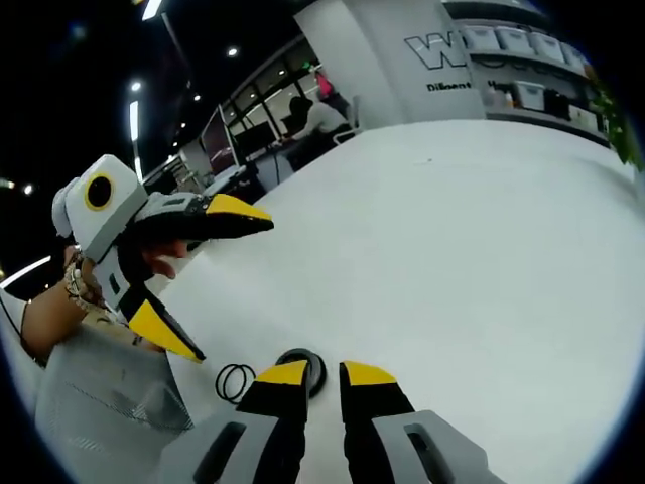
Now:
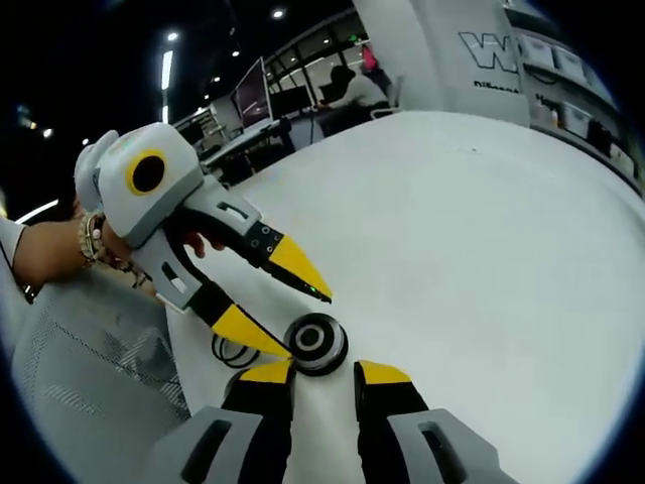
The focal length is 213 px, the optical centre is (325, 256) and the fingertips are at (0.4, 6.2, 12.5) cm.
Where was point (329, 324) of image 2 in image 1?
[308, 356]
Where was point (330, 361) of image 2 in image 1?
[311, 386]
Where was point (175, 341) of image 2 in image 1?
[183, 387]
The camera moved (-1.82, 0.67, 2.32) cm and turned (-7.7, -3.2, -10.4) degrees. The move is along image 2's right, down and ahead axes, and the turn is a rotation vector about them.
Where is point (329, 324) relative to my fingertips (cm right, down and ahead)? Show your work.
Match in image 1: (308, 356)
Lens distortion: too large to triangulate
Depth ≈ 13.4 cm
Right of the camera = (x - centre x) · depth / focal length = (329 - 325) · 13.4 / 213 = 0.3 cm
Down from the camera = (y - centre y) · depth / focal length = (324 - 256) · 13.4 / 213 = 4.3 cm
Offset = (right, down, depth) - fingertips = (0.3, 4.3, 13.4) - (0.4, 6.2, 12.5) = (-0.1, -1.9, 0.9) cm
Between the fingers? maybe
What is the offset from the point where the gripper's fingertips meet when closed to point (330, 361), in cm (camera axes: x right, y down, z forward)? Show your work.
Match in image 1: (311, 386)
Lens distortion: too large to triangulate
Depth ≈ 11.9 cm
Right of the camera ≈ 0.3 cm
Down from the camera ≈ 6.4 cm
Offset = (right, down, depth) - fingertips = (0.3, 6.4, 11.9) - (0.4, 6.2, 12.5) = (-0.1, 0.2, -0.6) cm
Between the fingers? yes
